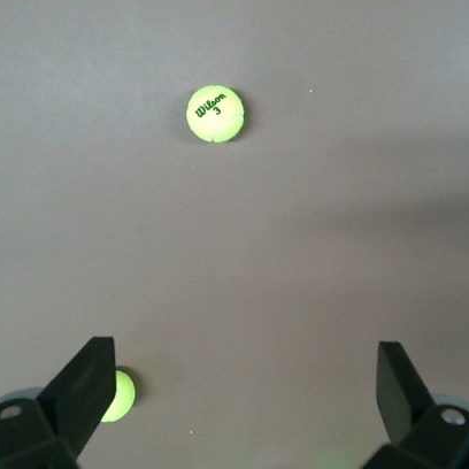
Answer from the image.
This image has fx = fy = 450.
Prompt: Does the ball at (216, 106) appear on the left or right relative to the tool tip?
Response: left

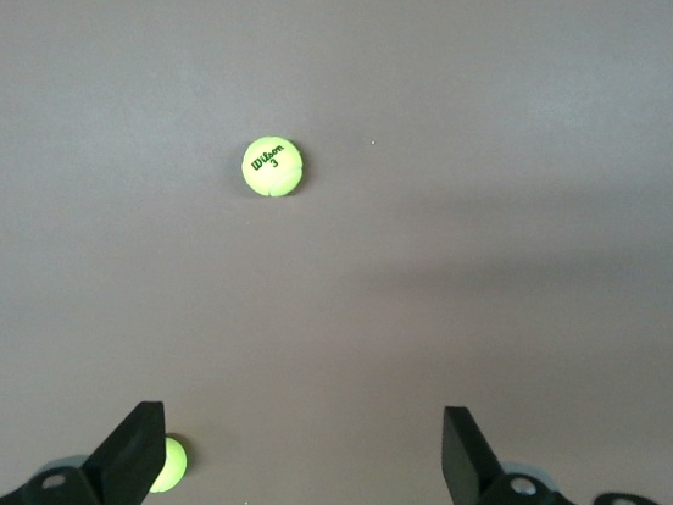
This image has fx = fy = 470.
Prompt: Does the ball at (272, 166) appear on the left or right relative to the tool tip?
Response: left

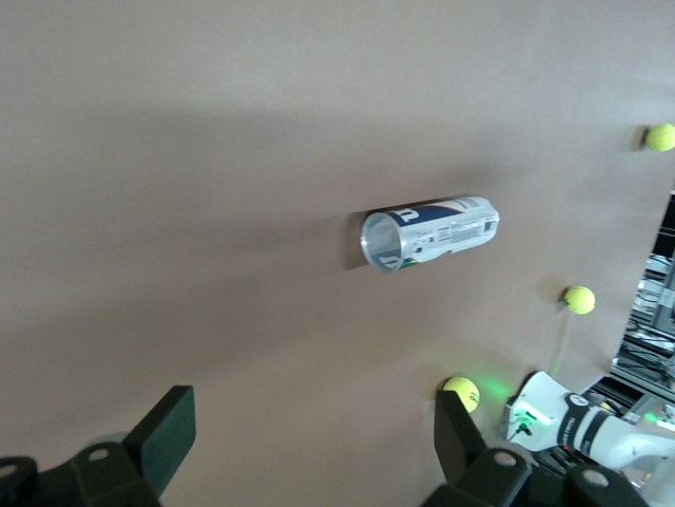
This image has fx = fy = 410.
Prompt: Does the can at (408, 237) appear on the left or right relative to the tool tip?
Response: right

